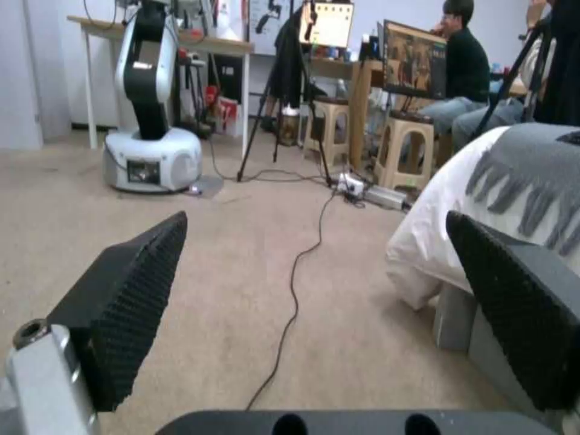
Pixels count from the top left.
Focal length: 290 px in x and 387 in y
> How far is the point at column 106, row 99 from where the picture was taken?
Roughly 2.66 m
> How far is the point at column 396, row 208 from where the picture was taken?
Roughly 1.94 m
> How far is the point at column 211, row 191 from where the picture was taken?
Roughly 1.84 m
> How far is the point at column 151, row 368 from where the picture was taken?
Roughly 0.73 m
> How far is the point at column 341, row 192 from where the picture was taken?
Roughly 2.07 m
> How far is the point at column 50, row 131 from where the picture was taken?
Roughly 2.37 m
